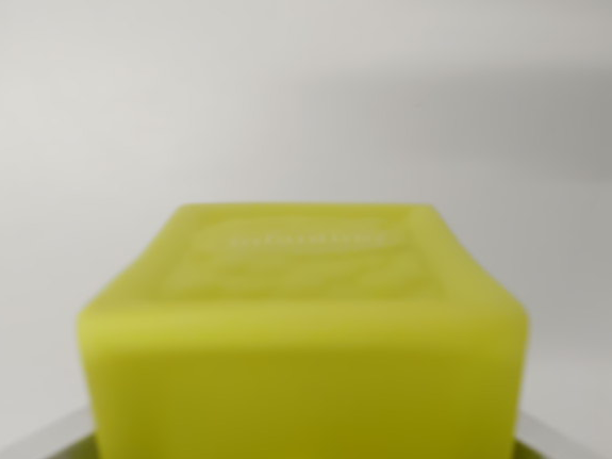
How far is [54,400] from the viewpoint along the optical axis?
0.379 m

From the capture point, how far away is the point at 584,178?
0.322 meters

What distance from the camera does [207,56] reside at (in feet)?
1.020

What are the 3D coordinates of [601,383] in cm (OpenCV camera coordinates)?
(19.8, 10.3, 36.0)

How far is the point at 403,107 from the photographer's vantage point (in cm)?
31.6

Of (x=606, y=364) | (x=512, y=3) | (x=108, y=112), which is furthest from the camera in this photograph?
(x=606, y=364)

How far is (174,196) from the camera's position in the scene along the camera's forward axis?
335 mm

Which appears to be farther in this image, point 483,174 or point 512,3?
point 483,174

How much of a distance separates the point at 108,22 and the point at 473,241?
9.86 inches

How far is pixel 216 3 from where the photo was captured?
0.993 ft

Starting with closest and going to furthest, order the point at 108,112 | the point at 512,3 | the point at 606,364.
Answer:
the point at 512,3
the point at 108,112
the point at 606,364

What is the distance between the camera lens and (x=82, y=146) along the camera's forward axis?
328mm

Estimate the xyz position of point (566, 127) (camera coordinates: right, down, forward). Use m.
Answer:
(0.152, -0.059, 0.315)

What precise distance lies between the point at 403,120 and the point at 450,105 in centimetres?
2.8

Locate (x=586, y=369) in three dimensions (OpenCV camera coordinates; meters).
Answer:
(0.186, 0.092, 0.358)

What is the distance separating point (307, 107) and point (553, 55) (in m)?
0.141

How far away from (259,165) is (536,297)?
0.641 ft

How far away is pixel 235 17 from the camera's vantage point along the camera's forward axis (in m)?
0.304

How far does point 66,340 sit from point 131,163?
0.432ft

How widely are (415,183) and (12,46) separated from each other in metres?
0.248

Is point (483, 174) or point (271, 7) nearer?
point (271, 7)

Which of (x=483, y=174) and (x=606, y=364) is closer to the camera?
(x=483, y=174)

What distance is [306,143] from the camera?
1.060ft
